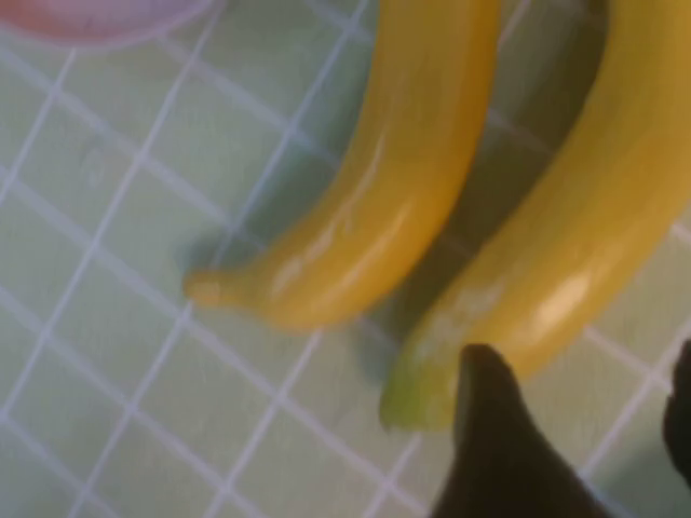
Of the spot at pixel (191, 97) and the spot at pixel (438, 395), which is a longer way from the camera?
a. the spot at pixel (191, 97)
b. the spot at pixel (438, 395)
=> a.
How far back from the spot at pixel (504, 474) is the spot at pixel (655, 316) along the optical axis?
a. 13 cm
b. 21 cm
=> a.
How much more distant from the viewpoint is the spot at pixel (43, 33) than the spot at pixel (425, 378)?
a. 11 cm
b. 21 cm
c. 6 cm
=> c.
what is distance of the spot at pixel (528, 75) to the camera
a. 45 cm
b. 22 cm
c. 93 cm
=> b.
